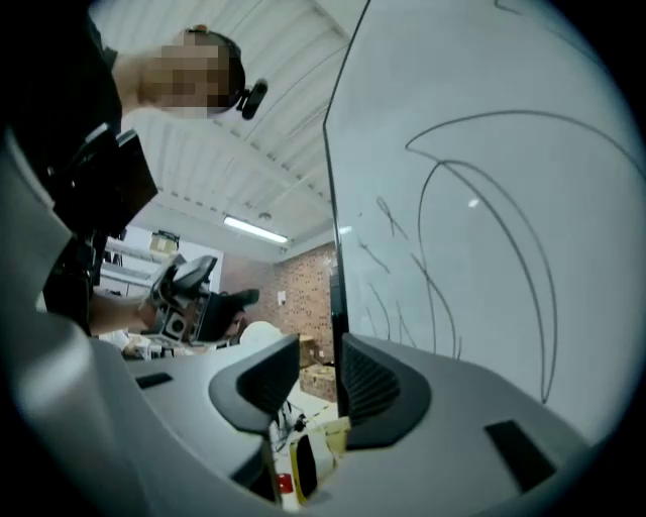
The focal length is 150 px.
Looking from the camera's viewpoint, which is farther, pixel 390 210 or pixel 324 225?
pixel 324 225

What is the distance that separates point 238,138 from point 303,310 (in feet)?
9.861

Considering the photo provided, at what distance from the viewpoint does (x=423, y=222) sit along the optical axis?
0.094 m

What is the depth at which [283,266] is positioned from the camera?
12.567 ft

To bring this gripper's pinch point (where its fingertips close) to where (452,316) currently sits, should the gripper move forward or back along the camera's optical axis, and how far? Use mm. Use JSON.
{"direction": "back", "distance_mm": 38}

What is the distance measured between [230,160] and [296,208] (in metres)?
1.355

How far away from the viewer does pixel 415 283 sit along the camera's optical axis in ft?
0.328

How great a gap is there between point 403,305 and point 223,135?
6.771 ft

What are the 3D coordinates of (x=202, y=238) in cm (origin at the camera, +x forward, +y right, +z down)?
(260.3, -238.7, -35.2)

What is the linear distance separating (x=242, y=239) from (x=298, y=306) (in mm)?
1964

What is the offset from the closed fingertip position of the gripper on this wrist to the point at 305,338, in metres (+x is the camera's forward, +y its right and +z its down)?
(2.396, -0.280, 1.404)

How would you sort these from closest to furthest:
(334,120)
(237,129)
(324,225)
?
1. (334,120)
2. (237,129)
3. (324,225)

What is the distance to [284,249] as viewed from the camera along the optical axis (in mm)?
3962

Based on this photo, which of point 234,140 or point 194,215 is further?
point 194,215

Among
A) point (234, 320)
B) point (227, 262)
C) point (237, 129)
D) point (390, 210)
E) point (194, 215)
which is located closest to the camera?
point (390, 210)

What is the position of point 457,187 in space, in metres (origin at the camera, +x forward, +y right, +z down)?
(0.067, 0.079, -0.040)

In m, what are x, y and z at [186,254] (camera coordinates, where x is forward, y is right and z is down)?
(3.989, -4.365, -0.045)

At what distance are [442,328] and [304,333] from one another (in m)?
3.171

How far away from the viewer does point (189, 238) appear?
2.453 metres

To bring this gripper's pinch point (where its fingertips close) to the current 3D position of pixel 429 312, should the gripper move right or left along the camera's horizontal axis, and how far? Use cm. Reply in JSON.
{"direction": "right", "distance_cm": 7.8}

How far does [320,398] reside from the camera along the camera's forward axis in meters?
1.511

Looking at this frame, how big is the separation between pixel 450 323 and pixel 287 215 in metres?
3.033

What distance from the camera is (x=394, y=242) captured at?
12.5 cm

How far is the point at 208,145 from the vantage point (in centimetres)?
133.1

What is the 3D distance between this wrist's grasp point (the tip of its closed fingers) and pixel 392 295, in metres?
0.073

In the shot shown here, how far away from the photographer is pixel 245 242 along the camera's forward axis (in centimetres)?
334.0

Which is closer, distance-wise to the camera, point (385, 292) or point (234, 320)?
point (385, 292)
